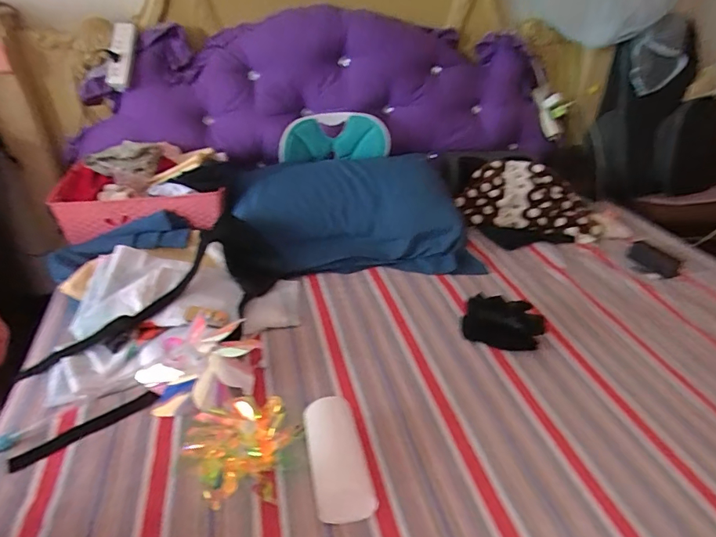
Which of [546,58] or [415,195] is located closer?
[415,195]

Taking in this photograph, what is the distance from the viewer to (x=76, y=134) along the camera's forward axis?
4.165 ft

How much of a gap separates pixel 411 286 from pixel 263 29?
881 mm

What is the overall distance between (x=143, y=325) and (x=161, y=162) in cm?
52.4

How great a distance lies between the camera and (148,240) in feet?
3.564

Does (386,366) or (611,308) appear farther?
(611,308)

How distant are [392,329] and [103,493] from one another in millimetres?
590

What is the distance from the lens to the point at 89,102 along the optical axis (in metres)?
1.267

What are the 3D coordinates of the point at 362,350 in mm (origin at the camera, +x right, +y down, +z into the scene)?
(9, 172, 927)

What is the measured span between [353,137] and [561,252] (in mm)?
711

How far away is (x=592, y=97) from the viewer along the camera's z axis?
163.9cm

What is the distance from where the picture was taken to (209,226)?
1.104m

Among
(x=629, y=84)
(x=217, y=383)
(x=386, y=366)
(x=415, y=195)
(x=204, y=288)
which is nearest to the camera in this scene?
(x=217, y=383)

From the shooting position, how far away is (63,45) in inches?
48.53

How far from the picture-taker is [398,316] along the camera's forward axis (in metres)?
1.004

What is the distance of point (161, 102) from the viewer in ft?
4.073

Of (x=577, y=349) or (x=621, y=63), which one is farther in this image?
(x=621, y=63)

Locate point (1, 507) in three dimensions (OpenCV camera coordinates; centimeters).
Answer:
(-51.5, 34.6, 63.9)

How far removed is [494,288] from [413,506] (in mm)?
630

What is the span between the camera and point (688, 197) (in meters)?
1.661

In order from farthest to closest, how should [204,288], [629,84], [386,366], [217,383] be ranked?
[629,84] > [204,288] > [386,366] > [217,383]

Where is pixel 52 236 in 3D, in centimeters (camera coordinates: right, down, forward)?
(-94.3, -9.8, 136.1)

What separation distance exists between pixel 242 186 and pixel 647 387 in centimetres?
107.5
